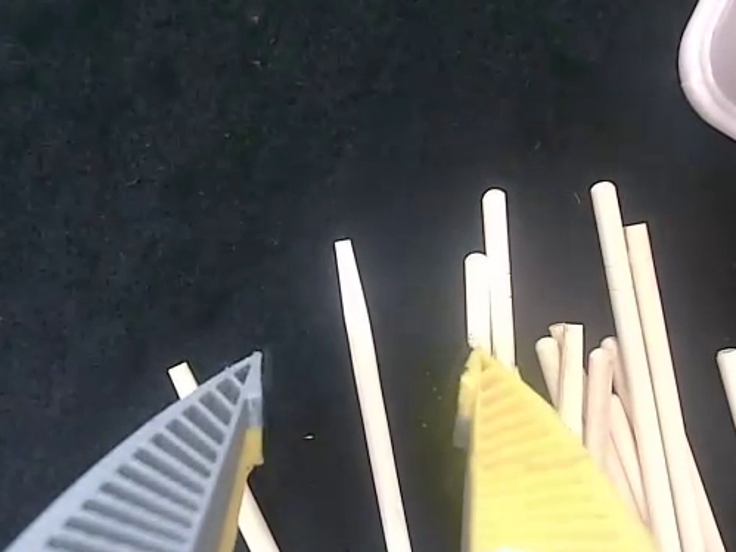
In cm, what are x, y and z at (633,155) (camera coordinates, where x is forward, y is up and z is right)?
(18.1, 3.2, 7.0)

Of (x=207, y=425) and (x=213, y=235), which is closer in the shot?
(x=207, y=425)

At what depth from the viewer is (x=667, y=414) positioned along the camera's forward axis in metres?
0.178

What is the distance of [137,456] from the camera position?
0.089m

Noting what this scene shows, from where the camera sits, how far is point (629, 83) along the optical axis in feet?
0.596

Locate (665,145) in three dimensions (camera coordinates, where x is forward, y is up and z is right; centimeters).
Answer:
(18.3, 3.5, 7.9)

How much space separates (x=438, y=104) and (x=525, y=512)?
0.110m

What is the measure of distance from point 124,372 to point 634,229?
0.441ft

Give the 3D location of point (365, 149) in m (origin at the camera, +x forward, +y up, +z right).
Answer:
(0.170, 0.032, -0.001)

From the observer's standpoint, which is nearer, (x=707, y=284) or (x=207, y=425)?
(x=207, y=425)

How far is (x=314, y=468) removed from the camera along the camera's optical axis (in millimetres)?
165

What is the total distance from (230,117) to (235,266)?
37 mm

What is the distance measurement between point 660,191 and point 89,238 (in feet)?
0.481

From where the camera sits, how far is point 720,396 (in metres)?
0.182

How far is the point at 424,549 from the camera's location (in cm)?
16.9

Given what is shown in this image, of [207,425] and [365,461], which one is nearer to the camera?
[207,425]

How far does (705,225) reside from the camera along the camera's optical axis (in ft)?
0.602

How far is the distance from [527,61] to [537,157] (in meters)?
0.025

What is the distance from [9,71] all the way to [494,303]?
13.1 centimetres

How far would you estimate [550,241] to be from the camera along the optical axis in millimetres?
177

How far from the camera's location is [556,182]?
6.99 inches
